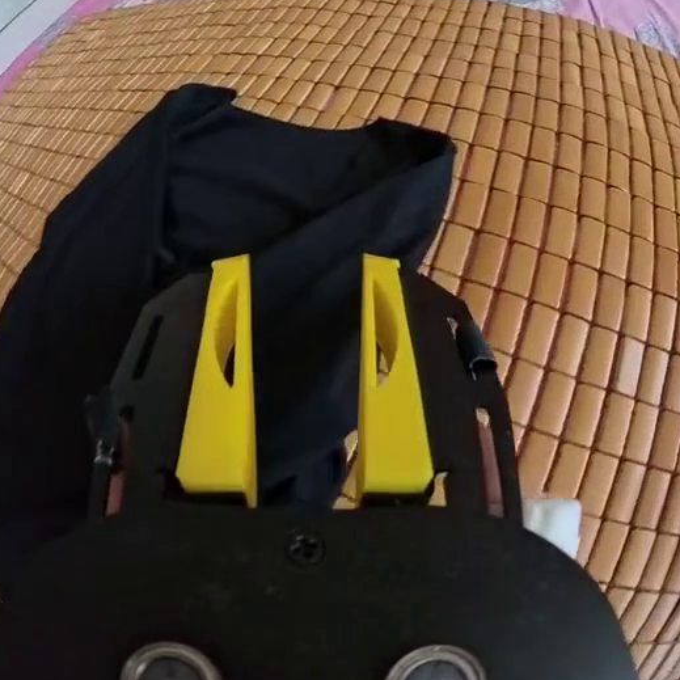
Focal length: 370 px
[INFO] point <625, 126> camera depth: 0.228 m
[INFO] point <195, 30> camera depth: 0.357 m
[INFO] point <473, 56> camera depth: 0.275 m
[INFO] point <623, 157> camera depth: 0.223 m
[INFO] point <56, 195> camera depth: 0.305 m
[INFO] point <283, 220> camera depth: 0.247 m
